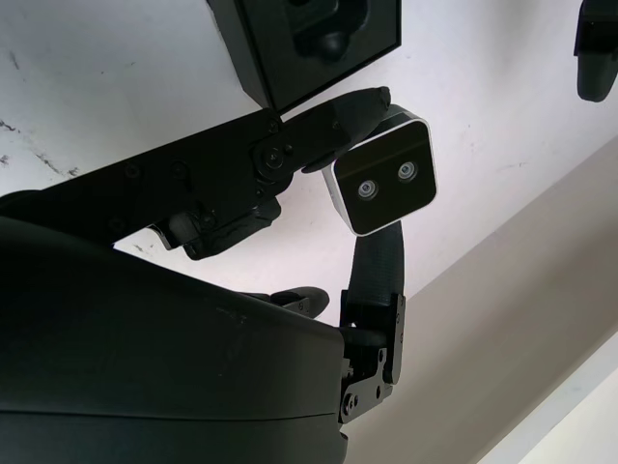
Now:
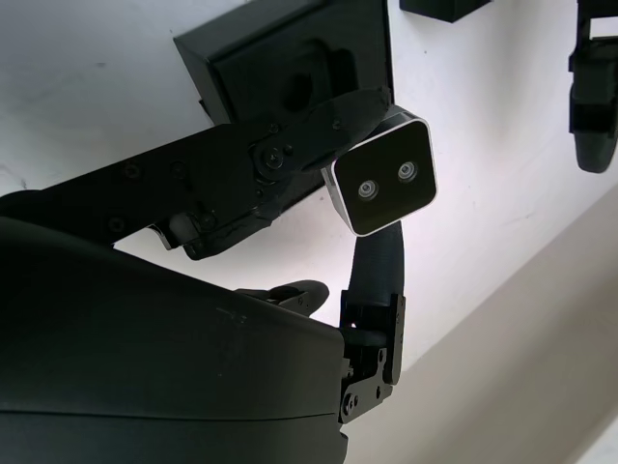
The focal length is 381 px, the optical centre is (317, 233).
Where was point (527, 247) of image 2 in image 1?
[520, 196]
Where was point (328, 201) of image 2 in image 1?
hidden
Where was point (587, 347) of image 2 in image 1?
[568, 296]
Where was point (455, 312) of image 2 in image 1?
[445, 257]
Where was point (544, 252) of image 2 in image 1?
[535, 203]
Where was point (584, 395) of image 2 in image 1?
[561, 340]
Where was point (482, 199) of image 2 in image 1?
[480, 138]
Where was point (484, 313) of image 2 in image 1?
[473, 260]
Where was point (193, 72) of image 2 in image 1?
out of view
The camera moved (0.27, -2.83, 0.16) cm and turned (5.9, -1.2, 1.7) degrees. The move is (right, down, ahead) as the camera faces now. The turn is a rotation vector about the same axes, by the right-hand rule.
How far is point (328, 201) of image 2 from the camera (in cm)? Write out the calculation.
In image 1: hidden, so can't triangulate
Depth by eye ~ 27.0 cm
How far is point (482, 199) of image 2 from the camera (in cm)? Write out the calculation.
In image 1: (480, 138)
Lens distortion: small
With the camera's turn undone = (480, 138) rotated by (-5.9, 1.2, -1.7) degrees = (484, 173)
Disparity in y = 173 - 199 = -26 px
Pixels from centre = 173 - 233 = -60 px
Depth = (focal length * move down - pixels from centre * move ahead) / disparity = (381 * (-2.83) - (-60) * 0.16) / (-26) = (-1078.23 - (-9.6)) / (-26) = -1068.63 / (-26) = 41.1 cm
